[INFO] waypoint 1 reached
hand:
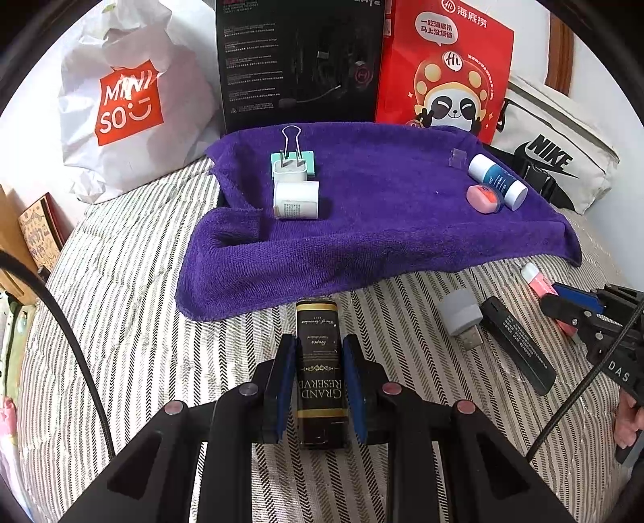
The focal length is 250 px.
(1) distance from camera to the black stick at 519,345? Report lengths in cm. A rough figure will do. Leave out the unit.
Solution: 11
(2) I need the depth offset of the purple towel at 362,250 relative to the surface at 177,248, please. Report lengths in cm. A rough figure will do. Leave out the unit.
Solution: -4
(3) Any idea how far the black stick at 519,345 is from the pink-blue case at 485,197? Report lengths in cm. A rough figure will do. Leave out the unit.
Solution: 15
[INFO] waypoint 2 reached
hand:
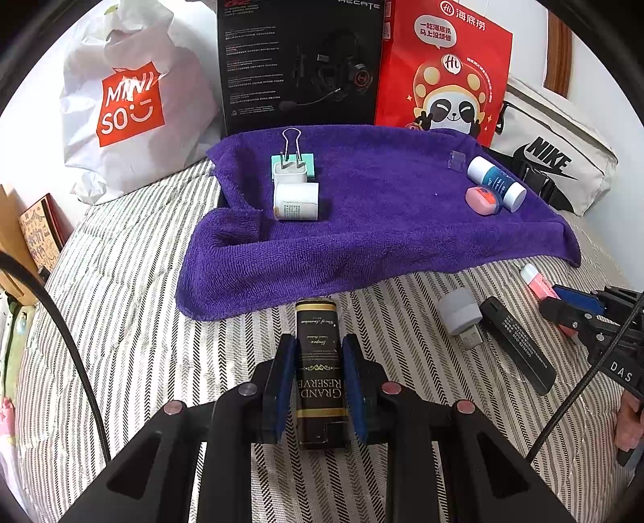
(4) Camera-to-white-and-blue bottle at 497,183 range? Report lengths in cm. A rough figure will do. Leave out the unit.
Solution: 21
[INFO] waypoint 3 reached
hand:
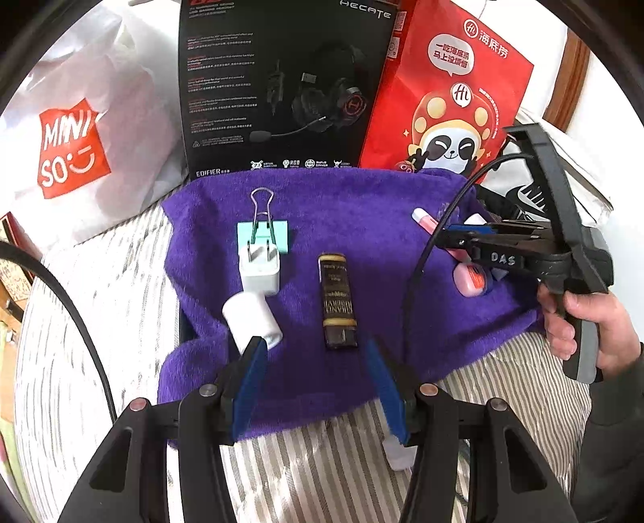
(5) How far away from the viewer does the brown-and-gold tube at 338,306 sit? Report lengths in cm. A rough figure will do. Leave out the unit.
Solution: 17
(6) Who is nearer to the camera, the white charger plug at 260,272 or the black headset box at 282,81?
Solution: white charger plug
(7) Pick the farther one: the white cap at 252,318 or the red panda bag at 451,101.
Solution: red panda bag
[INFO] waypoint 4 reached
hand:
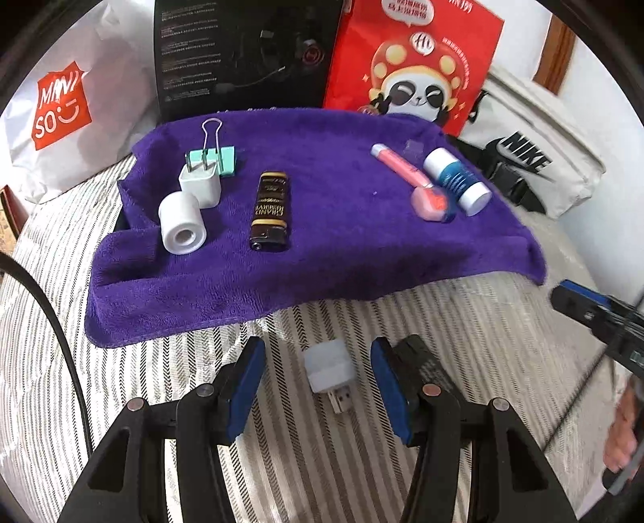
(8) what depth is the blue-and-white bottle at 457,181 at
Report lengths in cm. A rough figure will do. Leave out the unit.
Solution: 20
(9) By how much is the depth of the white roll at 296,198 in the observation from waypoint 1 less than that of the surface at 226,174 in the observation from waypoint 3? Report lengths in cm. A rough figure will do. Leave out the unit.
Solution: 5
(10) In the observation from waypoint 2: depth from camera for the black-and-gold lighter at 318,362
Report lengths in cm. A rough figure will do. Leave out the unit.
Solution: 11
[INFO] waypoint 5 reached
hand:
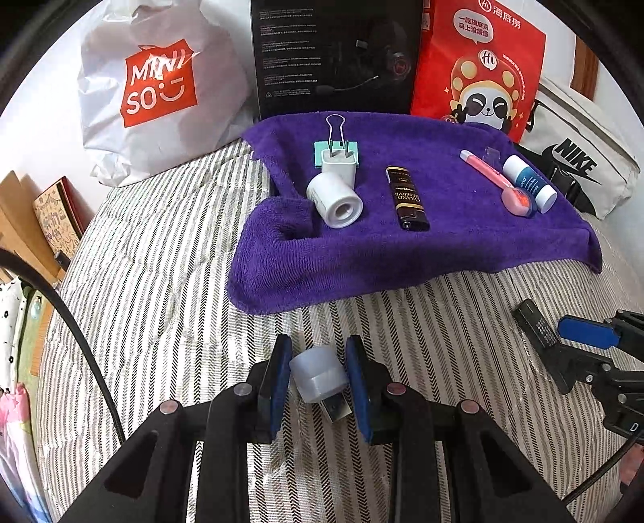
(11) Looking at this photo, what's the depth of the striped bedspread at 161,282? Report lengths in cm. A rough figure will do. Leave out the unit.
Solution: 15
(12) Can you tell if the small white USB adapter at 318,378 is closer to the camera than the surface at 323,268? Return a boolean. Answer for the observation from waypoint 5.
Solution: True
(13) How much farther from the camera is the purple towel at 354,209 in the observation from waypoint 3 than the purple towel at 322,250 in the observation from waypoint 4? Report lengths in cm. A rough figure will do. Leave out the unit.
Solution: 9
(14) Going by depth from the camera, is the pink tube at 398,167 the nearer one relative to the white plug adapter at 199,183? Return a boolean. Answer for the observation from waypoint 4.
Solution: False
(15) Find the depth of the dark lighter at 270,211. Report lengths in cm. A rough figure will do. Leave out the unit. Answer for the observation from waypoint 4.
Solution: 16
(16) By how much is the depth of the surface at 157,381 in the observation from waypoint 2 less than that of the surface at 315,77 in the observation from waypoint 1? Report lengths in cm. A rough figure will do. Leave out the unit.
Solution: 13
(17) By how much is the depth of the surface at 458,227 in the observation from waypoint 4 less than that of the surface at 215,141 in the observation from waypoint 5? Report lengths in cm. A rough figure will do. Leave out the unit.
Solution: 5
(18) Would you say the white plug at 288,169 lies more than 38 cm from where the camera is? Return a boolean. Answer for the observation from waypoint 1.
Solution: False
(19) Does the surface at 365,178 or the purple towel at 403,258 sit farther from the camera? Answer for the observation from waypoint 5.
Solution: surface at 365,178
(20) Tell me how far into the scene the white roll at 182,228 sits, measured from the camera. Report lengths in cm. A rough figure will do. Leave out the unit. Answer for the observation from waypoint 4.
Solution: 13
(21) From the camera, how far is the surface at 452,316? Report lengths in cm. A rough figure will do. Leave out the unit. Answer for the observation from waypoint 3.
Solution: 19
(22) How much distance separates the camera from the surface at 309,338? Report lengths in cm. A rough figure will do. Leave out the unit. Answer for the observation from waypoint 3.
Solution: 16
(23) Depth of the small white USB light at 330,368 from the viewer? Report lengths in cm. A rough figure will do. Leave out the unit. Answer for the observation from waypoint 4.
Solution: 11
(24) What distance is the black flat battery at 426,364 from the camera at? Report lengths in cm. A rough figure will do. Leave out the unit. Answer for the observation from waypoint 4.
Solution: 12
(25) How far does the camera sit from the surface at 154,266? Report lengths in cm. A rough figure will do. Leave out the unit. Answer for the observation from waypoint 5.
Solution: 16
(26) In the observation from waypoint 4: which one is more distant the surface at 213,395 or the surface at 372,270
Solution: surface at 372,270
